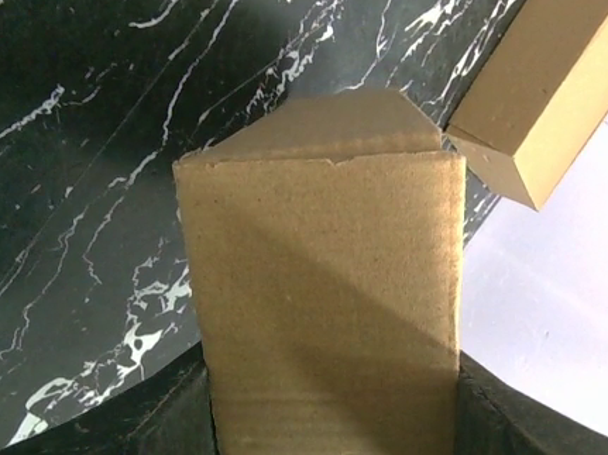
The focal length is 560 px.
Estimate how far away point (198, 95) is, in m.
0.221
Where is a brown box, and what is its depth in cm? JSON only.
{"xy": [323, 214], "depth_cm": 10.3}
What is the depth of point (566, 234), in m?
0.776
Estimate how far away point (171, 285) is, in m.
0.283
